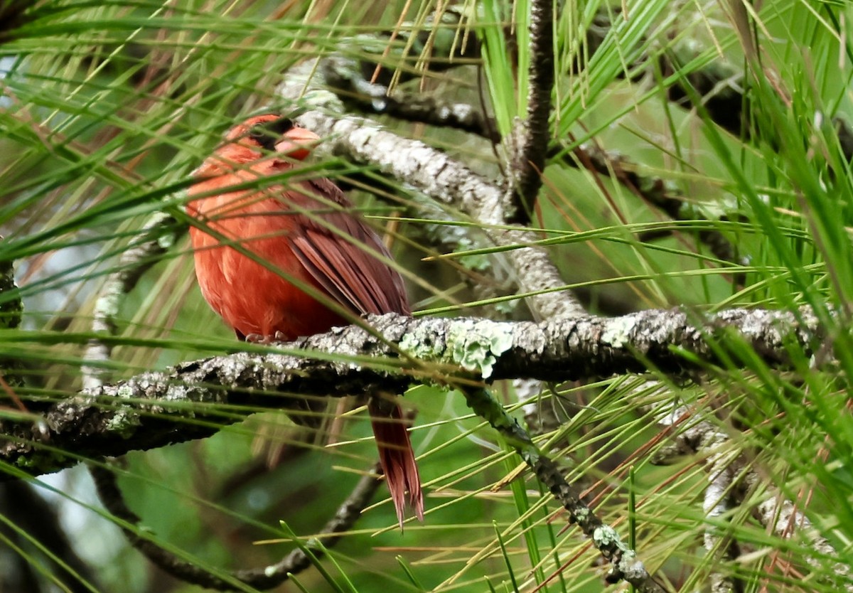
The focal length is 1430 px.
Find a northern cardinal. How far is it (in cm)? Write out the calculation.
Location: (296, 261)
Endpoints: (227, 135), (422, 517)
Apparent size = sqrt((422 - 227)**2 + (517 - 135)**2) = 429 px
True size ~ 18.5 cm
Depth = focal length * true size / apparent size = 1430 * 18.5 / 429 = 61.7 cm
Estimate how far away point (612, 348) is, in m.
0.435
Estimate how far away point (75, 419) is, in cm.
50.5
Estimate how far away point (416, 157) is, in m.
0.677
